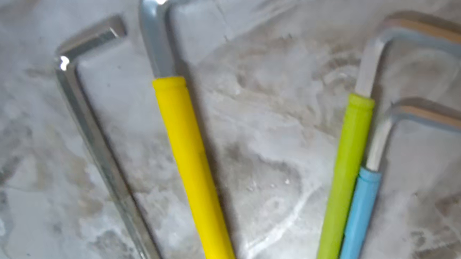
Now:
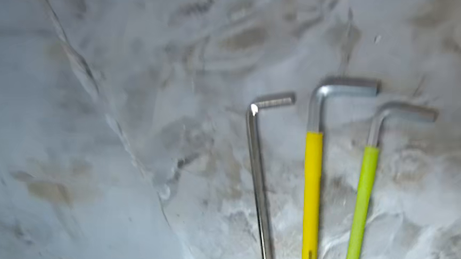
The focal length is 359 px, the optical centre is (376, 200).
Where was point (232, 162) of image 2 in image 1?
[71, 158]
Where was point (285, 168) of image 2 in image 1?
[150, 150]
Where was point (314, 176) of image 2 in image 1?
[188, 153]
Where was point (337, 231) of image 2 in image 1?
[257, 231]
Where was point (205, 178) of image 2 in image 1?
[42, 192]
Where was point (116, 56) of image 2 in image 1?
out of view
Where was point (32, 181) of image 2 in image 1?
out of view
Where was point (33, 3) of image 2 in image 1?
out of view
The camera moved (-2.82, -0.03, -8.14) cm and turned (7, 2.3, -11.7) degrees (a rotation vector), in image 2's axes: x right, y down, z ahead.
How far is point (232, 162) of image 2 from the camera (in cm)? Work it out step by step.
Same point in image 1: (71, 158)
Lens distortion: small
Corrected for the turn = (71, 158) rotated by (-7, -2.3, 11.7) degrees = (62, 138)
Parallax in x = 62 - 232 = -170 px
Pixels from centre = 62 - 376 = -314 px
Depth = (focal length × move right - pixels from centre × move ahead) / parallax = (359 × (-2.82) - (-314) × (-8.14)) / (-170) = (-1012.38 - 2555.96) / (-170) = -3568.34 / (-170) = 21.0 cm
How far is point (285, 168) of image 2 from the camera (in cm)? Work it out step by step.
Same point in image 1: (150, 150)
Lens distortion: small
Corrected for the turn = (150, 150) rotated by (-7, -2.3, 11.7) degrees = (144, 147)
Parallax in x = 144 - 285 = -141 px
Pixels from centre = 144 - 376 = -232 px
Depth = (focal length × move right - pixels from centre × move ahead) / parallax = (359 × (-2.82) - (-232) × (-8.14)) / (-141) = (-1012.38 - 1888.48) / (-141) = -2900.86 / (-141) = 20.6 cm
